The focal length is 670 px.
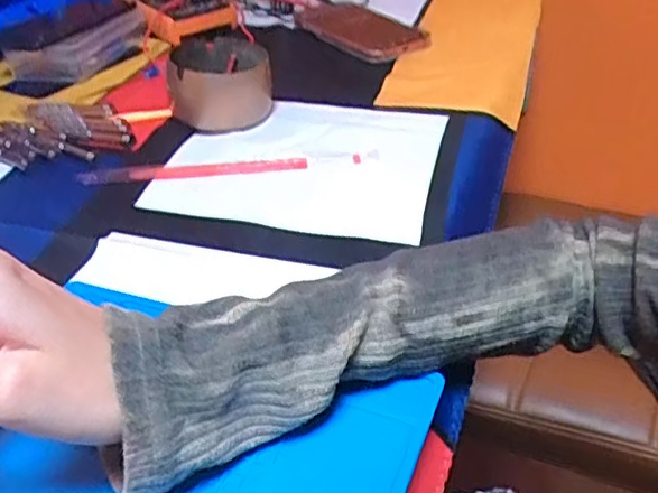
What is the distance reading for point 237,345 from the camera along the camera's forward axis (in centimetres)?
26.5

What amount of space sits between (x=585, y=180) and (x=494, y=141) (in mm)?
467

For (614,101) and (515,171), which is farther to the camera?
(515,171)

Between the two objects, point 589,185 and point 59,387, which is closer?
point 59,387

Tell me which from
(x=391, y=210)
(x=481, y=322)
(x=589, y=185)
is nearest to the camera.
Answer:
(x=481, y=322)

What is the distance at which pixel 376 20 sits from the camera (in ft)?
2.318

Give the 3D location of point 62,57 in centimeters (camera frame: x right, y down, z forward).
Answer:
(-25.8, -18.3, 64.9)

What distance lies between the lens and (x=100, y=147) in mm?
541

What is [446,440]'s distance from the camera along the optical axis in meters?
0.341

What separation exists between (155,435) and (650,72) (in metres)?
0.588

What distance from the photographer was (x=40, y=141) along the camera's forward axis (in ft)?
1.812

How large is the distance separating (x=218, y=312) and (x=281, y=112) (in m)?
0.329

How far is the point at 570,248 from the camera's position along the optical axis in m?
0.351

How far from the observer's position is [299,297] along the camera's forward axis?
289mm

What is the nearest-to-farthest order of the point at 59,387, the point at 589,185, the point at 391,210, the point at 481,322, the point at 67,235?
the point at 59,387 < the point at 481,322 < the point at 67,235 < the point at 391,210 < the point at 589,185

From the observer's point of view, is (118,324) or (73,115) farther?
(73,115)

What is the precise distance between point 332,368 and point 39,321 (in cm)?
11.6

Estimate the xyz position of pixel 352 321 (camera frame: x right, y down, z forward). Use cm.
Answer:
(1.0, 3.2, 28.9)

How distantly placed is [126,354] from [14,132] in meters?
0.404

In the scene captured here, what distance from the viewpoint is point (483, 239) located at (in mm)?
352

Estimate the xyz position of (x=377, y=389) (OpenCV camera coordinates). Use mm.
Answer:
(23, 68, 317)

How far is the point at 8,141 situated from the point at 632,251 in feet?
1.574

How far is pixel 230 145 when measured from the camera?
0.551 m
